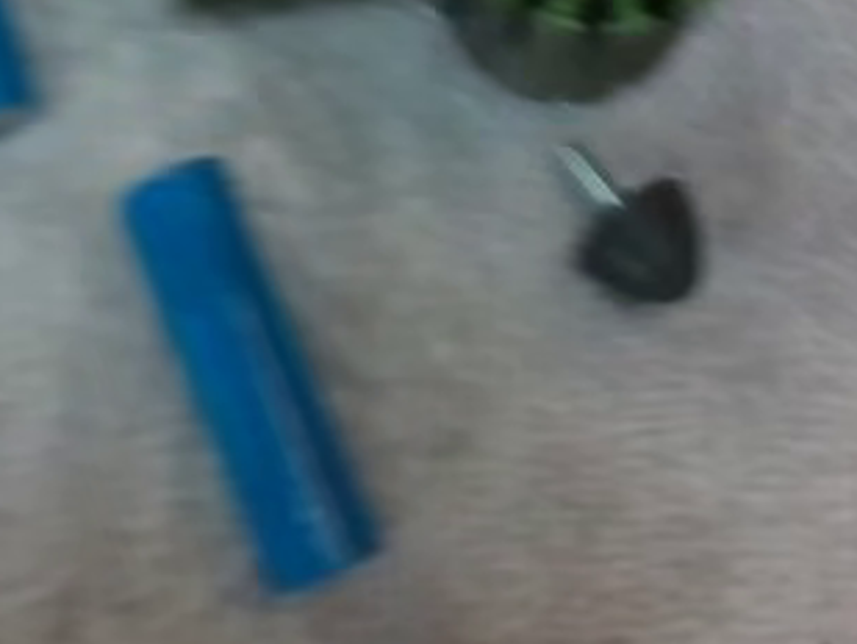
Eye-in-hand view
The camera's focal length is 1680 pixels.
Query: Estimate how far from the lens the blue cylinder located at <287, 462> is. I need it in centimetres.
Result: 24.1 cm
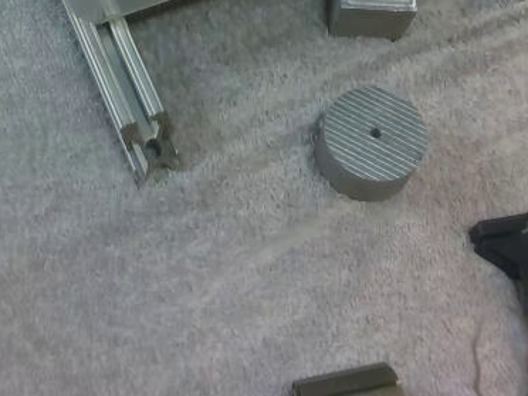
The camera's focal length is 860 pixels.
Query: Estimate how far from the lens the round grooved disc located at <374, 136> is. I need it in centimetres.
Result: 40.8 cm
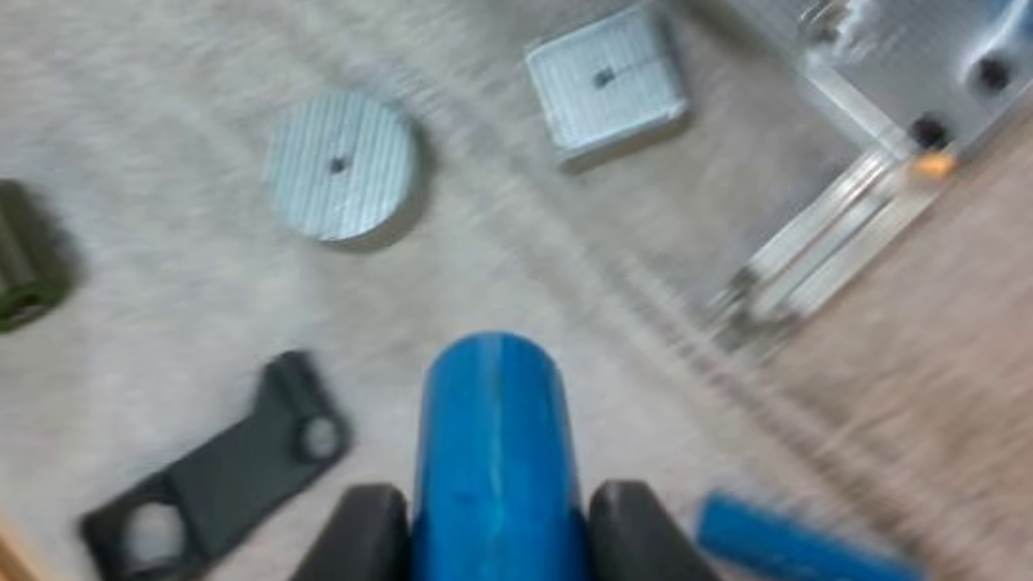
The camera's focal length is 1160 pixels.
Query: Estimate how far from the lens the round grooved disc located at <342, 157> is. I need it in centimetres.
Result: 37.3 cm
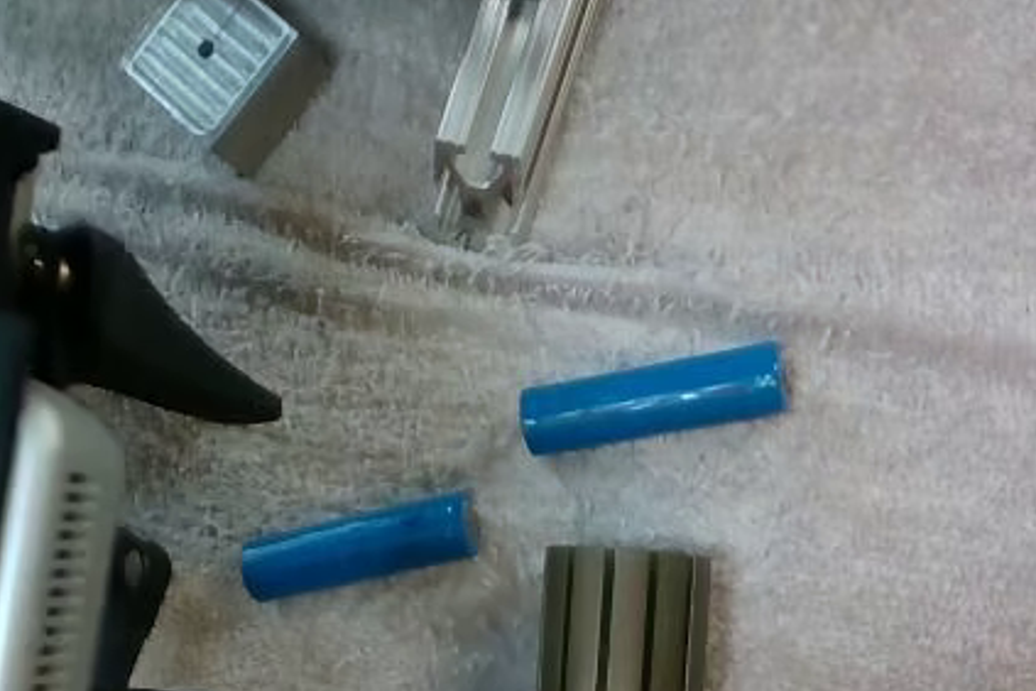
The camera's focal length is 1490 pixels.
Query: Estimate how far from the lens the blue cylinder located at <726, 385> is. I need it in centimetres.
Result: 36.6 cm
